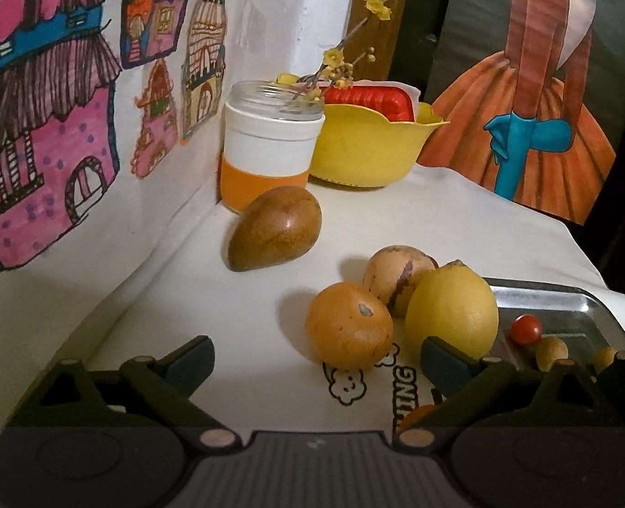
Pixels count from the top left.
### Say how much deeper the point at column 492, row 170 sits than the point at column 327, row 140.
40.4 cm

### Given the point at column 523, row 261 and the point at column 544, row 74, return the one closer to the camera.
The point at column 523, row 261

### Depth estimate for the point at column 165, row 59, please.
13.9 cm

